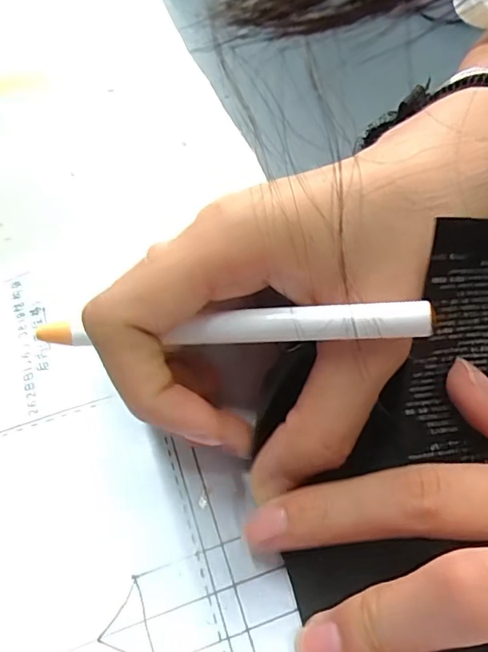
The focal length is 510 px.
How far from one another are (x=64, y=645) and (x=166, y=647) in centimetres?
2.7

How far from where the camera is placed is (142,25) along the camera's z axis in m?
0.486

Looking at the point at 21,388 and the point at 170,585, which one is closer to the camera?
the point at 170,585

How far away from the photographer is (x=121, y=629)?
139 mm

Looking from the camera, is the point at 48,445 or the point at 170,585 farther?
the point at 48,445

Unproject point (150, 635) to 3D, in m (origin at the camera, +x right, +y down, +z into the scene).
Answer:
(-0.025, 0.083, 0.139)

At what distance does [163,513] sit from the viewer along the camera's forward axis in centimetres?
15.6

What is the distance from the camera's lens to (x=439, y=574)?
0.107 meters

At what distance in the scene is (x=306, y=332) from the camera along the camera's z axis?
0.445 ft

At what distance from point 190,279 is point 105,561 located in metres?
0.086

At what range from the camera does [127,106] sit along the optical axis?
0.557 meters

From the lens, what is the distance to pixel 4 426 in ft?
0.567

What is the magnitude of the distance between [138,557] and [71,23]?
0.472 meters

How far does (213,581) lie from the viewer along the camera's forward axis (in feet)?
0.478

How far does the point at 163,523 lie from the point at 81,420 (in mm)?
45

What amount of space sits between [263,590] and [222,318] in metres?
0.077

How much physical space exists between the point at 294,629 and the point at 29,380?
0.117 m

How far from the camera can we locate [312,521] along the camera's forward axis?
0.449 feet

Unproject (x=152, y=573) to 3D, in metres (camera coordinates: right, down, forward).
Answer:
(-0.026, 0.071, 0.147)

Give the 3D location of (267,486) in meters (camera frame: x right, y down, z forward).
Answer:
(0.007, 0.046, 0.147)

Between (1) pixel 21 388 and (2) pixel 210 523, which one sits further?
(1) pixel 21 388
